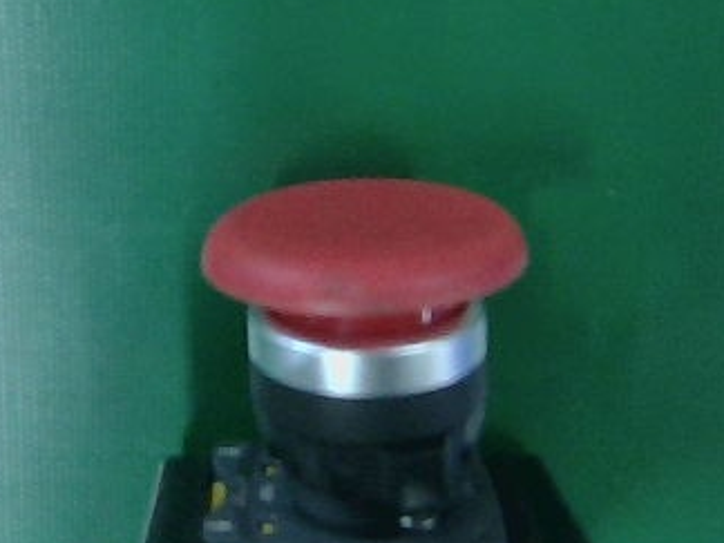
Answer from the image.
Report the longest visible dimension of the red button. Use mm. About 40 millimeters
